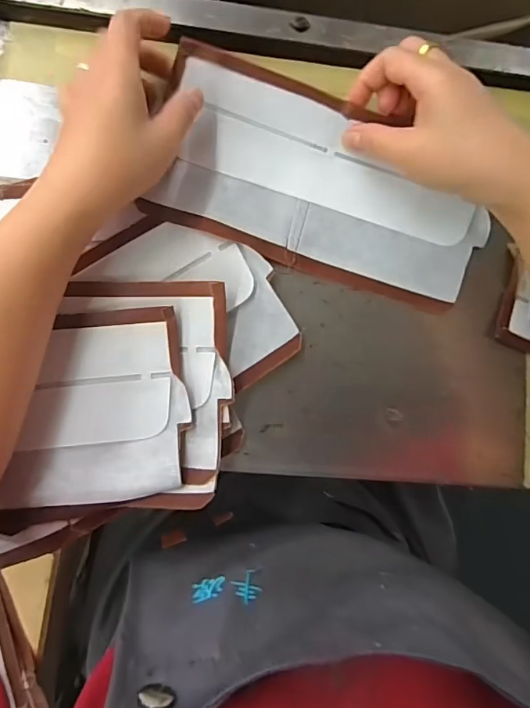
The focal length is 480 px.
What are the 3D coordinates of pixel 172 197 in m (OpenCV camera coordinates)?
(-0.061, -0.102, 0.296)

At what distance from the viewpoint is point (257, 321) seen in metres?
0.311

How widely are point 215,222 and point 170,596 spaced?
0.714 ft

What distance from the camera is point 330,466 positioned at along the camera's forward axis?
1.100 ft

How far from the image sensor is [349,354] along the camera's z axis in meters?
0.335

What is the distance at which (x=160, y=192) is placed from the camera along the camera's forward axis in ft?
0.966

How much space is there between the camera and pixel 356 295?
33.4 cm

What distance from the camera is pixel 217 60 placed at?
0.288 meters

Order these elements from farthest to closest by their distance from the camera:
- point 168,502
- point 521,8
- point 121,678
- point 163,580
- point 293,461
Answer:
point 521,8, point 293,461, point 168,502, point 163,580, point 121,678

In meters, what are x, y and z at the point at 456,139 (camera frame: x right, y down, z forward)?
(0.103, -0.119, 0.272)

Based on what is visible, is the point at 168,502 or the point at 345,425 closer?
the point at 168,502

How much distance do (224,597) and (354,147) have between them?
277mm

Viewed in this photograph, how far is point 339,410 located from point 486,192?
159 mm

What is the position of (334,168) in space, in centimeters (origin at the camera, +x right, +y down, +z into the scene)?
(4.5, -12.8, 32.7)

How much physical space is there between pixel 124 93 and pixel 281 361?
18.1 centimetres

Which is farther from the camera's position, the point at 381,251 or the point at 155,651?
the point at 381,251

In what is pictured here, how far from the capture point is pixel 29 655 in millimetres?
402

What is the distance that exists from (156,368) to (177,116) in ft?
0.482

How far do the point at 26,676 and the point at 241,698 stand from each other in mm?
308

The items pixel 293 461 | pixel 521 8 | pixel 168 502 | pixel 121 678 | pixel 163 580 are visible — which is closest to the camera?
pixel 121 678

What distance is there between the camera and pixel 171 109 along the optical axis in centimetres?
25.8

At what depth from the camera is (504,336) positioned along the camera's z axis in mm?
348

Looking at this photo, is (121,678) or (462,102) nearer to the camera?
(121,678)
